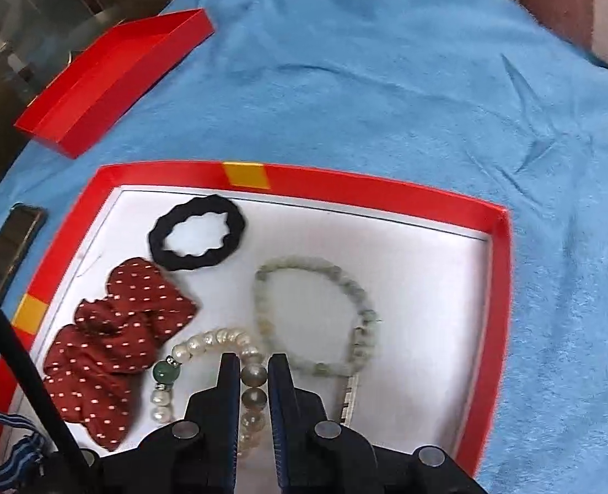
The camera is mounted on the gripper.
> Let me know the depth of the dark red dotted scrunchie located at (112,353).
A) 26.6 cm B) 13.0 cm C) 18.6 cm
B) 13.0 cm
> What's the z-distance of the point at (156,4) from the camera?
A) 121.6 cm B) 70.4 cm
B) 70.4 cm
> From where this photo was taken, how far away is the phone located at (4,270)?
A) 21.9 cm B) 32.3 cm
A) 21.9 cm
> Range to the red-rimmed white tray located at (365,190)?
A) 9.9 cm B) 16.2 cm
B) 16.2 cm
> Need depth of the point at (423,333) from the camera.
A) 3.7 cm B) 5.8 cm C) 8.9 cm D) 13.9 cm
D) 13.9 cm
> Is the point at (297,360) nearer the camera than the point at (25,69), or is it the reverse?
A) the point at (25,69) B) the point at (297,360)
B) the point at (297,360)
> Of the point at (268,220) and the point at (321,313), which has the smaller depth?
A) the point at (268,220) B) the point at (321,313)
B) the point at (321,313)
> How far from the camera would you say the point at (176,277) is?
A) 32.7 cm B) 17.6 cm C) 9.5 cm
B) 17.6 cm
